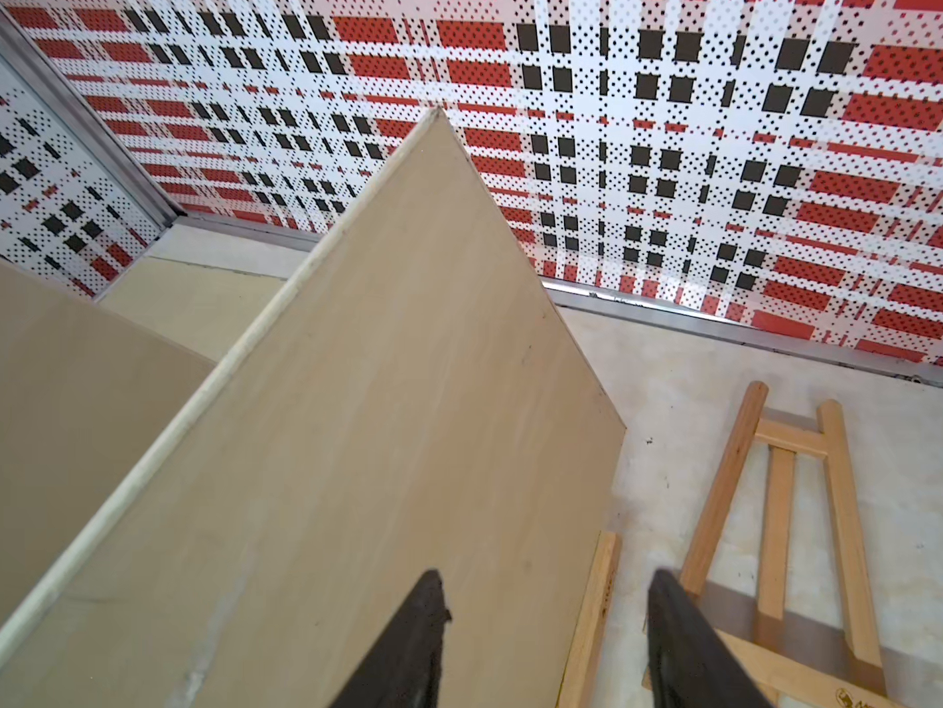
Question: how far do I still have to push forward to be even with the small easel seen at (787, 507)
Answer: 24.1 centimeters

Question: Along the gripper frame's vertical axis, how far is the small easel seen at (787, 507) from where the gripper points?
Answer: down 21.4 centimeters

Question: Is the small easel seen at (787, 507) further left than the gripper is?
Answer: no

